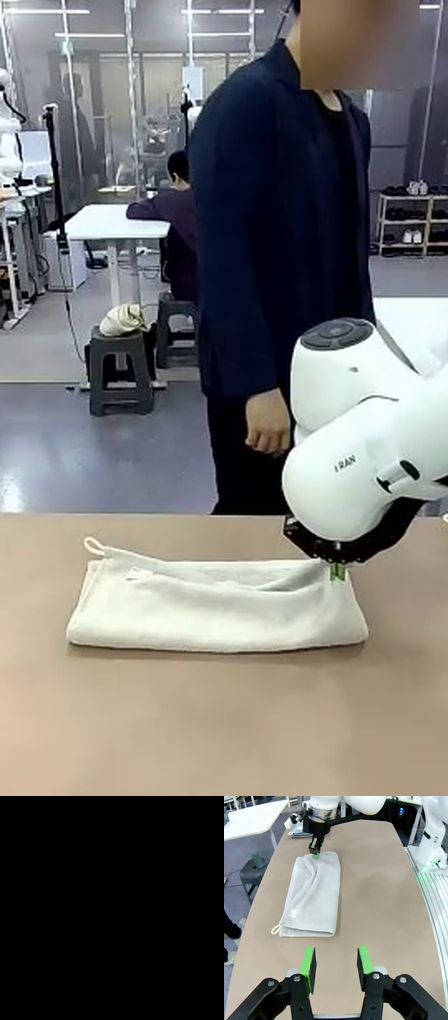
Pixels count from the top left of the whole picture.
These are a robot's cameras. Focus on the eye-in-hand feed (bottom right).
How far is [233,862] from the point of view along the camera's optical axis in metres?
2.103

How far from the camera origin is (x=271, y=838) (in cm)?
121.1

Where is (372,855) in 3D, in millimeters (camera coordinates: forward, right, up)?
(678, 153, 220)

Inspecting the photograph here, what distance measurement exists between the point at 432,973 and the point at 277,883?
0.589m

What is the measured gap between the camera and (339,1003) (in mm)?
362

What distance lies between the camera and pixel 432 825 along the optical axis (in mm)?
673

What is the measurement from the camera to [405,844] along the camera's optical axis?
225.1 cm

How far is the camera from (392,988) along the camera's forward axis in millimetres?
97

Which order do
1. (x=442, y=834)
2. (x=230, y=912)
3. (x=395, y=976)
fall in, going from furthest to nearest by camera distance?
(x=230, y=912), (x=442, y=834), (x=395, y=976)

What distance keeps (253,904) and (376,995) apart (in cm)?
55.6

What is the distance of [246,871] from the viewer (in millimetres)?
1335

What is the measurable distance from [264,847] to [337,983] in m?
2.418

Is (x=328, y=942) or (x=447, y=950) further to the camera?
(x=447, y=950)

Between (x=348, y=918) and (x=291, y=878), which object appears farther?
(x=291, y=878)

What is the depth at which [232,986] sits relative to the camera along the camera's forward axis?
37.8cm

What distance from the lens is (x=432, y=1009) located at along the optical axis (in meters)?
0.068

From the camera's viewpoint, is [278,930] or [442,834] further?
[442,834]

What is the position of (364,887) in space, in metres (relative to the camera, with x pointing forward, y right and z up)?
(0.572, 0.098, 0.069)

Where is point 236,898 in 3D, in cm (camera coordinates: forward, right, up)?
(171.1, -113.3, 11.3)

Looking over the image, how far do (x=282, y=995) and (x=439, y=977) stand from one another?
45.4 centimetres

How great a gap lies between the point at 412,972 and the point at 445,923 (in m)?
0.386

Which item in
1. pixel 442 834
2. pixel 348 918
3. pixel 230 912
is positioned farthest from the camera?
pixel 230 912

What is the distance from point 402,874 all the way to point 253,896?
1524 mm
